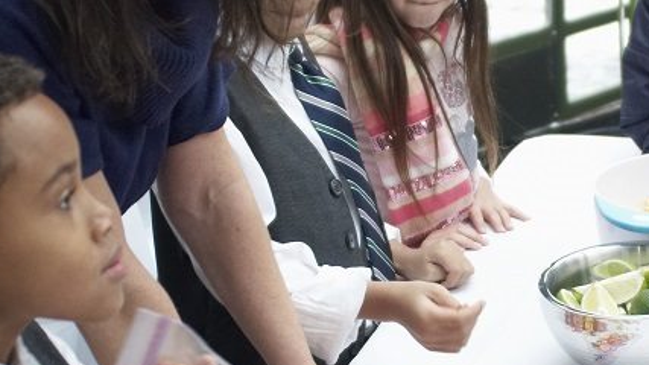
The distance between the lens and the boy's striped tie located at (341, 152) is 2.74 meters.
